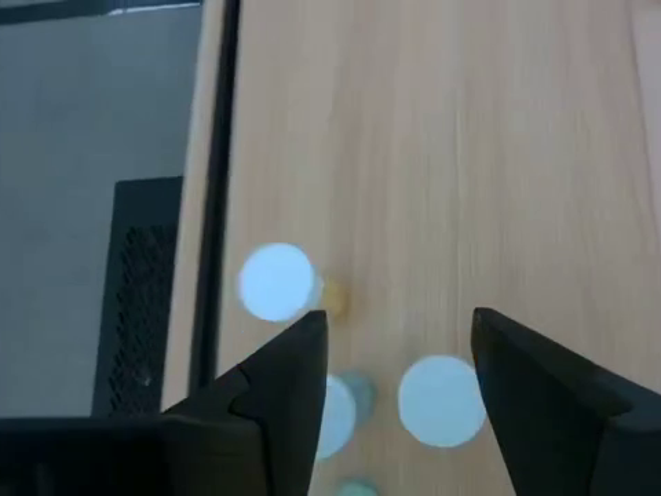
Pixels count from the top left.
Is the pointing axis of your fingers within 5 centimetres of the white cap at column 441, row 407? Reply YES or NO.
YES
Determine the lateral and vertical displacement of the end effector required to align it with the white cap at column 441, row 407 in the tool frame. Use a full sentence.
The alignment correction needed for the white cap at column 441, row 407 in the end effector's frame is 1.4 centimetres to the right and 3.2 centimetres down.
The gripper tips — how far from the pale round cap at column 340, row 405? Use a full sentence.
The straight-line distance between the gripper tips and the pale round cap at column 340, row 405 is 4.3 centimetres.
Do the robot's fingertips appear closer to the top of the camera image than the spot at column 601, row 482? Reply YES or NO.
YES.
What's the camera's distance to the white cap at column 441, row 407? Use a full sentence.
Along the camera's viewing axis, the white cap at column 441, row 407 is 13.1 centimetres out.
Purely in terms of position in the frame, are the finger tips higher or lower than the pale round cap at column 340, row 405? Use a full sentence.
In the frame, the finger tips appear higher than the pale round cap at column 340, row 405.
